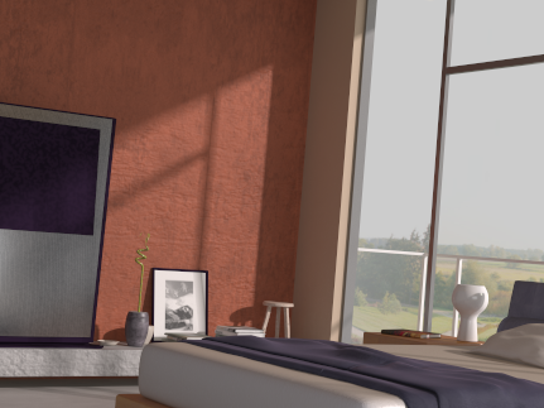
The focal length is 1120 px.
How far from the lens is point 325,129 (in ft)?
29.5

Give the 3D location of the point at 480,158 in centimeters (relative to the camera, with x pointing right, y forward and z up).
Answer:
(476, 2527, 104)

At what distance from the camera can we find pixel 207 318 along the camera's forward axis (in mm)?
8670

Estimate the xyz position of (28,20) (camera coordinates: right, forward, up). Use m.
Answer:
(-1.69, 8.02, 1.28)

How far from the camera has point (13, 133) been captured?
7.57 meters

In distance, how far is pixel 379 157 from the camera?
25609mm

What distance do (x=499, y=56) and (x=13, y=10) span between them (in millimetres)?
18811

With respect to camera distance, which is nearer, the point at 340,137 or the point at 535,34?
the point at 340,137

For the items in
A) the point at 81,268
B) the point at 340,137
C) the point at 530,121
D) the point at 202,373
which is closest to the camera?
the point at 202,373

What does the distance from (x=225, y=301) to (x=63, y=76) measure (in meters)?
2.12

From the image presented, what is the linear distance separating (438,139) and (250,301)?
2.09 m

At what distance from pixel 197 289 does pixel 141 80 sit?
64.6 inches

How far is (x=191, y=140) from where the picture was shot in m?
8.68

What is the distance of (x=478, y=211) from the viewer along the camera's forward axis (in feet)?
82.7

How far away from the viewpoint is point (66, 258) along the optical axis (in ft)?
25.3

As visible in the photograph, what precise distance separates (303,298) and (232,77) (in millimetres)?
1847

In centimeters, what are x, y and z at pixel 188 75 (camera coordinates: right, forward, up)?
(-63, 866, 99)

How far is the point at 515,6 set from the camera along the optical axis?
83.0 feet

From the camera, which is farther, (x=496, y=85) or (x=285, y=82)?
(x=496, y=85)

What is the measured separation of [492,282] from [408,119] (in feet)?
13.8

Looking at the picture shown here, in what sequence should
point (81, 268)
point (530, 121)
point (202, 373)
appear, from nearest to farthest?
point (202, 373), point (81, 268), point (530, 121)

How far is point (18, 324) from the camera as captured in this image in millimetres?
7520

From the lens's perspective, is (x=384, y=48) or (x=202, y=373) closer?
(x=202, y=373)
